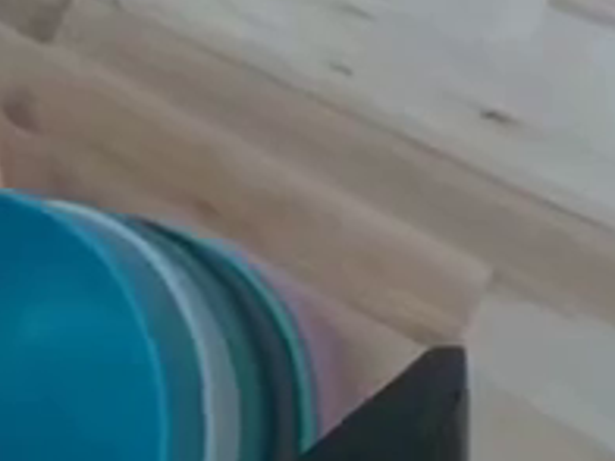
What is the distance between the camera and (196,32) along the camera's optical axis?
19.80 inches

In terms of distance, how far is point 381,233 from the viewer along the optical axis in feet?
1.473

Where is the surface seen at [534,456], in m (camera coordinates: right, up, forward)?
(0.093, -0.092, 0.408)

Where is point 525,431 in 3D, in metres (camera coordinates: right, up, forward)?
(0.090, -0.082, 0.411)

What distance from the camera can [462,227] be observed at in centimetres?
43.1

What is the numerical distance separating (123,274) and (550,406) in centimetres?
18.7

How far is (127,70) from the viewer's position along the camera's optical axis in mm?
519

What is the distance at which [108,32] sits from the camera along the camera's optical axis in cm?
52.6

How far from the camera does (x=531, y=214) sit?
1.370ft

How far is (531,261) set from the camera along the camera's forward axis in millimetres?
416

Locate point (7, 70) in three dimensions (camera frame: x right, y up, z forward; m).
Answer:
(-0.149, 0.082, 0.553)

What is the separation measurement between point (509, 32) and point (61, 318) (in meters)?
0.213

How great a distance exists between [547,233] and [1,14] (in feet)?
1.030

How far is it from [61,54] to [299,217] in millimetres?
161

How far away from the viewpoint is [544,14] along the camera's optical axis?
1.387 feet

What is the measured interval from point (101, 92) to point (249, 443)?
243mm

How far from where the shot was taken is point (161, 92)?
1.668 feet

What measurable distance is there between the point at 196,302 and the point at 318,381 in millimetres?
133
